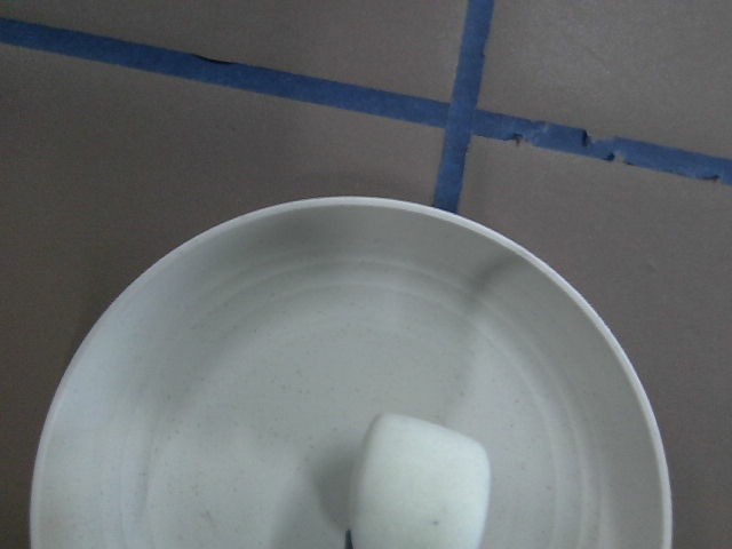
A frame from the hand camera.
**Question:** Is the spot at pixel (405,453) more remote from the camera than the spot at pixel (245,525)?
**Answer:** No.

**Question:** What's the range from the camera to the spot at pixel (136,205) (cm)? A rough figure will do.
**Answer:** 20 cm.

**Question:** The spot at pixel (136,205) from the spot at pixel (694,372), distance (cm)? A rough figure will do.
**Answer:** 22 cm.

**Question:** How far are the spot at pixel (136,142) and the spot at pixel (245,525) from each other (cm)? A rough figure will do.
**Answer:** 14 cm.

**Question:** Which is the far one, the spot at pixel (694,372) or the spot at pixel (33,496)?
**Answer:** The spot at pixel (694,372).

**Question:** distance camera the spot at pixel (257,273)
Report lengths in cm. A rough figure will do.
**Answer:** 18 cm.

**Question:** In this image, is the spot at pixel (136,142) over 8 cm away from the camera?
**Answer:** Yes.

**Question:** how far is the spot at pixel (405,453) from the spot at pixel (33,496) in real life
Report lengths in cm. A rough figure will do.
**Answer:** 12 cm.

